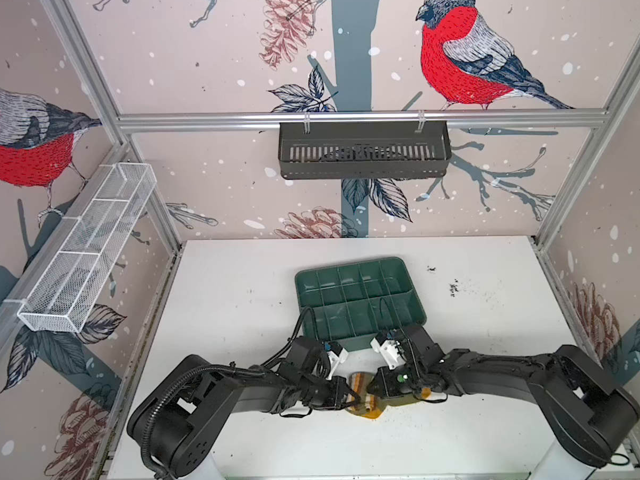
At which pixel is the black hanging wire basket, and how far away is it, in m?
(306, 150), 0.952 m
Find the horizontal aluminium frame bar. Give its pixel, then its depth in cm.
(537, 119), 93.2 cm
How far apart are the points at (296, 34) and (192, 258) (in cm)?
70.8
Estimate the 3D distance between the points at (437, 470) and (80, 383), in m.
0.785
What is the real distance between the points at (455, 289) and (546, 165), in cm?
42.2
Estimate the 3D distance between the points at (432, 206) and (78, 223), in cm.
91.3
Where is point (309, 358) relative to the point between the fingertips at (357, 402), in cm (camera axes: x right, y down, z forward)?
-9.9, -12.6, -11.6
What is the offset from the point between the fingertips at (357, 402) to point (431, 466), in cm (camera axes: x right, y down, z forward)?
15.5, 11.3, -6.8
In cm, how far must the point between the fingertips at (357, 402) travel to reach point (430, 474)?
21.1
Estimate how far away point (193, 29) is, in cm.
81.4
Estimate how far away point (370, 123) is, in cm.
92.9
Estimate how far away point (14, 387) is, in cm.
67.0
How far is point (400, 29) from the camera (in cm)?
83.2
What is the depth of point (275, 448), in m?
0.830
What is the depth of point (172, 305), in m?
1.080
